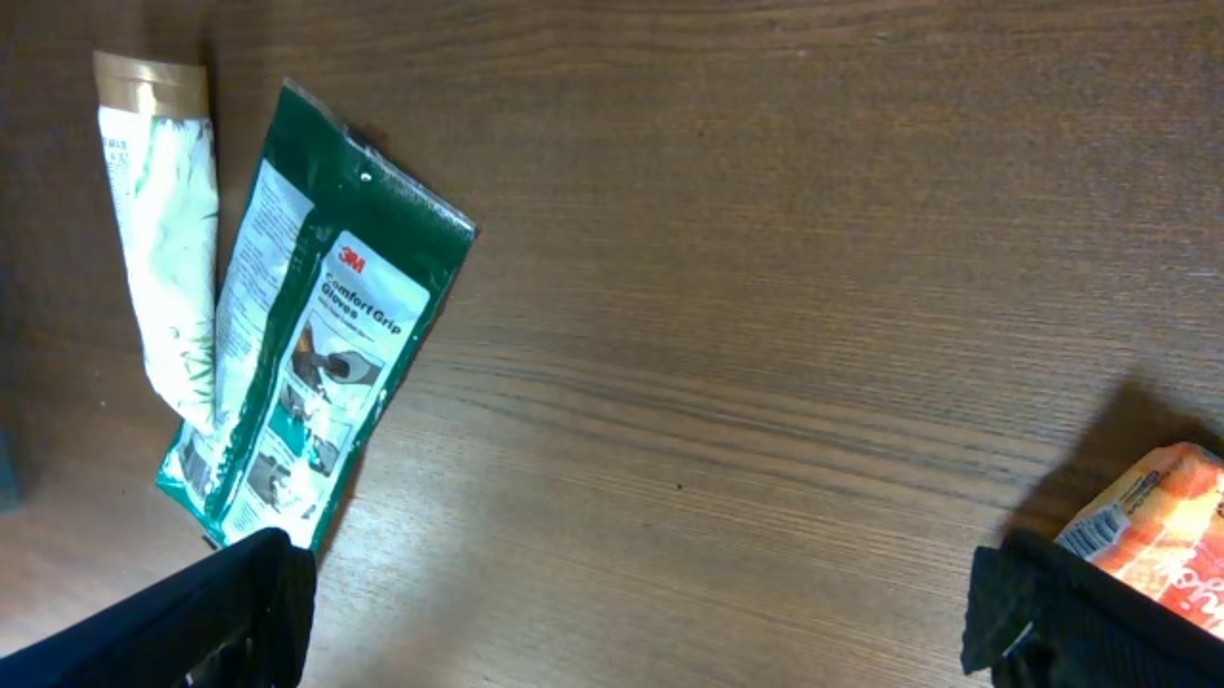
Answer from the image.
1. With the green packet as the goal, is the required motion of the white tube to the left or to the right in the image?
Right
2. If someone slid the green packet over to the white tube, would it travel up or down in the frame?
Up
